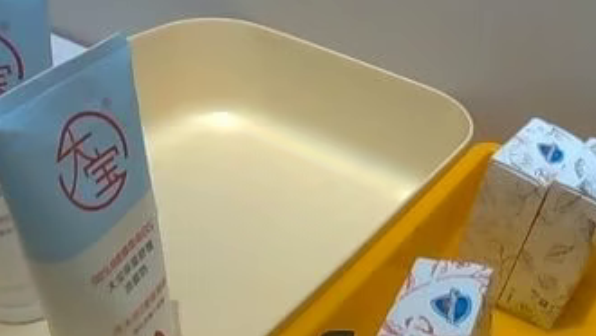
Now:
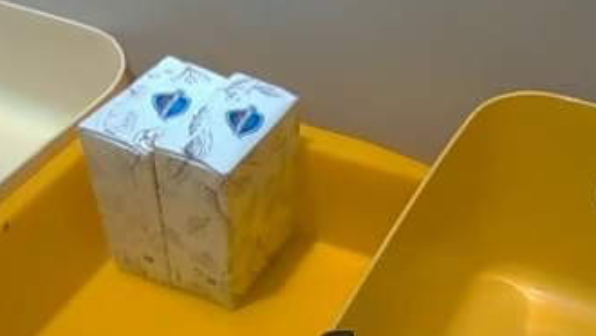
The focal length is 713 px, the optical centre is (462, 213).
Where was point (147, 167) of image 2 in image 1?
[540, 197]
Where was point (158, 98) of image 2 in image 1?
[541, 147]
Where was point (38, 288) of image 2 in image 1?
hidden
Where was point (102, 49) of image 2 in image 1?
[443, 108]
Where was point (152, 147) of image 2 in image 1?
[550, 181]
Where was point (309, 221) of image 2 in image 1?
out of view
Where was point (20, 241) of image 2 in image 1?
[416, 244]
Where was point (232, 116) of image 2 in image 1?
out of view
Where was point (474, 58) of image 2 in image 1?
out of view
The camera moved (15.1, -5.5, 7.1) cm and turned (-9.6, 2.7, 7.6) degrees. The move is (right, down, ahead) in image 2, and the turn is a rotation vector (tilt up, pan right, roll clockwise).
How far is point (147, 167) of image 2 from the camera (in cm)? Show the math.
Same point in image 1: (540, 197)
Lens distortion: small
Corrected for the turn = (540, 197) rotated by (9.6, -2.7, -7.6) degrees = (496, 68)
Parallax in x = 496 - 147 = 349 px
Pixels from centre = 496 - 462 = 34 px
Depth = (focal length * move right - pixels from centre * move ahead) / parallax = (713 * 15.1 - 34 * 7.1) / 349 = (10766.3 - 241.4) / 349 = 10524.9 / 349 = 30.2 cm
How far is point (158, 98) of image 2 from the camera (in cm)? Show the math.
Same point in image 1: (541, 147)
Lens distortion: small
Corrected for the turn = (541, 147) rotated by (9.6, -2.7, -7.6) degrees = (491, 16)
Parallax in x = 491 - 158 = 333 px
Pixels from centre = 491 - 462 = 29 px
Depth = (focal length * move right - pixels from centre * move ahead) / parallax = (713 * 15.1 - 29 * 7.1) / 333 = (10766.3 - 205.9) / 333 = 10560.4 / 333 = 31.7 cm
